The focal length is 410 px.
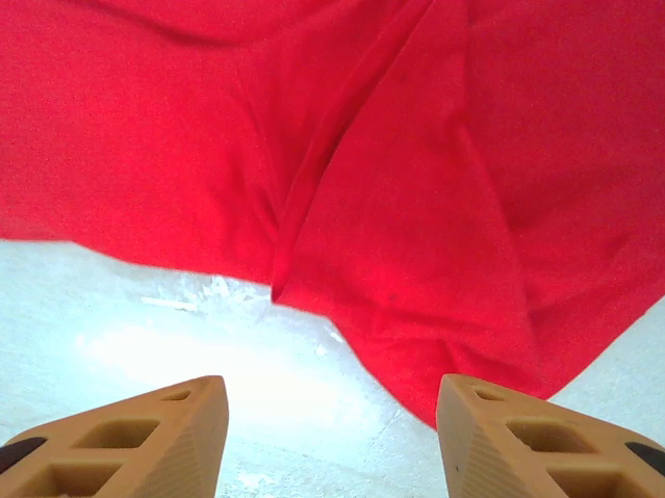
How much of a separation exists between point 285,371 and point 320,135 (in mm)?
112

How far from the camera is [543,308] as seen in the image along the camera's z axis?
0.18 m

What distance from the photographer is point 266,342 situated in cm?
19.7

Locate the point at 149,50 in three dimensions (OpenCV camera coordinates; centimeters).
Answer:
(-8.0, -8.7, 17.7)

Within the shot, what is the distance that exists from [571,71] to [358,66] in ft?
0.30

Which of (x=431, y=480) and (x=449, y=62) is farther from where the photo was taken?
(x=431, y=480)

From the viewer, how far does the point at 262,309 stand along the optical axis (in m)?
0.20

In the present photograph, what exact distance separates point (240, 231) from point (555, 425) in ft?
0.47

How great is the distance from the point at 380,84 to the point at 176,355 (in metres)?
0.16

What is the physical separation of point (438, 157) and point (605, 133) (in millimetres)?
73

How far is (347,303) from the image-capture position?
0.19 metres

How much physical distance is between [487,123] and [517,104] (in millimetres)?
15

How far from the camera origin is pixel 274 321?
0.20 meters

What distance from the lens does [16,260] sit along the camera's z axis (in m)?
0.20

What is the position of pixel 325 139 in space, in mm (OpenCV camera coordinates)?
(-3, -47, 178)

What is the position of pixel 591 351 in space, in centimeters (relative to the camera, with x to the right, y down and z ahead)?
(12.0, 4.8, 18.9)

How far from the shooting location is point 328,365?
198mm

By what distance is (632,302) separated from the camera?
0.19m

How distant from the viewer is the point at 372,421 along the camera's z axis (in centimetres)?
20.1
